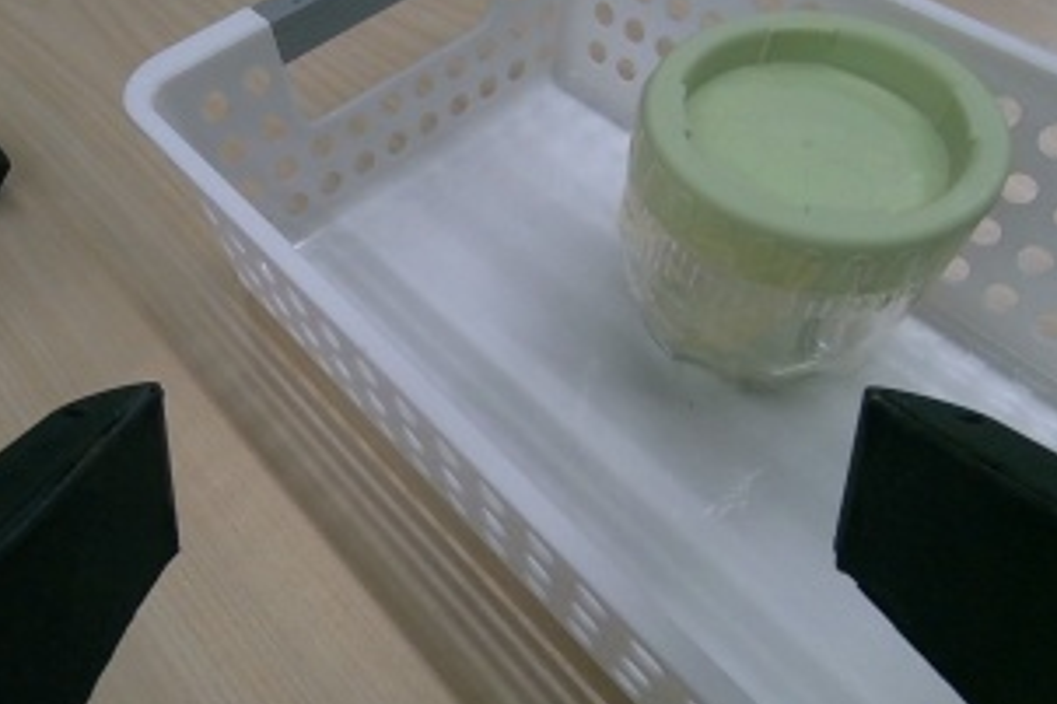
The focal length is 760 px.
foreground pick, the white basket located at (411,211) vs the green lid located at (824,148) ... The green lid
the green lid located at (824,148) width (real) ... 0.075 meters
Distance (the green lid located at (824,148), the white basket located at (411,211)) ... 0.130 meters
